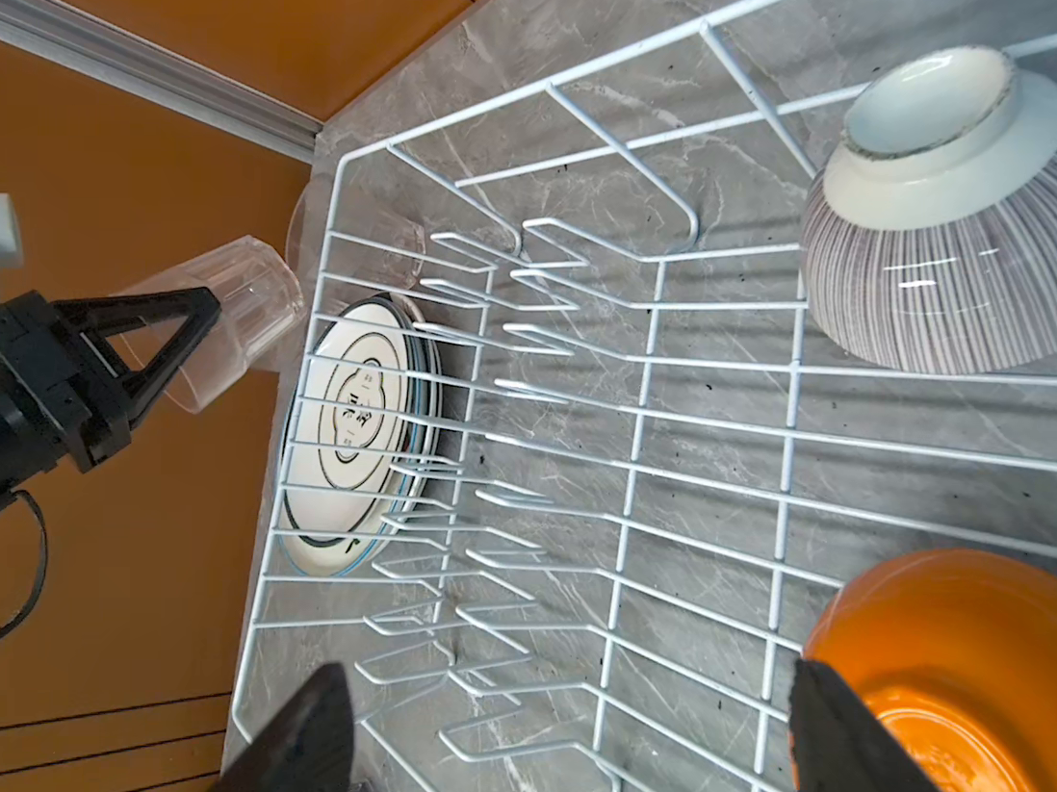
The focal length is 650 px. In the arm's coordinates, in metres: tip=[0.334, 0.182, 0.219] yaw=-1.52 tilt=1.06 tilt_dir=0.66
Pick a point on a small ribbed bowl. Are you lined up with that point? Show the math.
Small ribbed bowl: at (961, 297)
Where the gripper would land if lowered vertically: (900, 629)
Gap right in the image ≈ 0.031 m
Gap up in the image ≈ 0.086 m
Image right, in the arm's axes = (cos(yaw), sin(yaw)) = (cos(-1.52), sin(-1.52)) = (0.051, -0.999)
Image up, in the arm's axes = (-sin(yaw), cos(yaw)) = (0.999, 0.051)
Move = gap right × image right + gap up × image up = 0.031 × (0.051, -0.999) + 0.086 × (0.999, 0.051) = (0.087, -0.027) m
Target = tip + move = (0.334, 0.182) + (0.087, -0.027) = (0.421, 0.155) m
Distance to move = √(0.087² + (-0.027)²) = 0.091 m
Lined up (within 0.02 m)? 0.091 ≥ 0.02, so no
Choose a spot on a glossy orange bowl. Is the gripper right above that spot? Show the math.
Glossy orange bowl: at (1025, 694)
Where the gripper would land if lowered vertically: (900, 629)
Gap right in the image ≈ 0.028 m
Gap up in the image ≈ -0.012 m
Image right, in the arm's axes = (cos(yaw), sin(yaw)) = (cos(-1.52), sin(-1.52)) = (0.051, -0.999)
Image up, in the arm's axes = (-sin(yaw), cos(yaw)) = (0.999, 0.051)
Move = gap right × image right + gap up × image up = 0.028 × (0.051, -0.999) + (-0.012) × (0.999, 0.051) = (-0.011, -0.029) m
Target = tip + move = (0.334, 0.182) + (-0.011, -0.029) = (0.323, 0.153) m
Distance to move = √((-0.011)² + (-0.029)²) = 0.031 m
Lined up (within 0.02 m)? 0.031 ≥ 0.02, so no
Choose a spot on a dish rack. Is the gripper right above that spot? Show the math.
Dish rack: at (595, 590)
Where the gripper would land if lowered vertically: (900, 629)
Gap right in the image ≈ -0.183 m
Gap up in the image ≈ 0.003 m
Image right, in the arm's axes = (cos(yaw), sin(yaw)) = (cos(-1.52), sin(-1.52)) = (0.051, -0.999)
Image up, in the arm's axes = (-sin(yaw), cos(yaw)) = (0.999, 0.051)
Move = gap right × image right + gap up × image up = -0.183 × (0.051, -0.999) + 0.003 × (0.999, 0.051) = (-0.006, 0.183) m
Target = tip + move = (0.334, 0.182) + (-0.006, 0.183) = (0.328, 0.365) m
Distance to move = √((-0.006)² + 0.183²) = 0.183 m
Lined up (within 0.02 m)? 0.183 ≥ 0.02, so no
